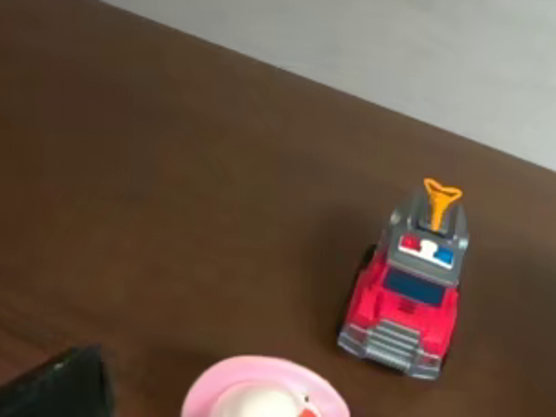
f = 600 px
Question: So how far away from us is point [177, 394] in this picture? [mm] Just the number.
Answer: 298

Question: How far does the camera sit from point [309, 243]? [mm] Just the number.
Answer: 410

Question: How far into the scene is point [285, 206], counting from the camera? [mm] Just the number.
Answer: 440

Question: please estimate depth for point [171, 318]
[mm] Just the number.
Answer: 335

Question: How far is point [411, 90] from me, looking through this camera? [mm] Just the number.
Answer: 605

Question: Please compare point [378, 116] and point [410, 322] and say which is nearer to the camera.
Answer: point [410, 322]

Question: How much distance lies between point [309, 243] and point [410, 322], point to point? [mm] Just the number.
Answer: 118

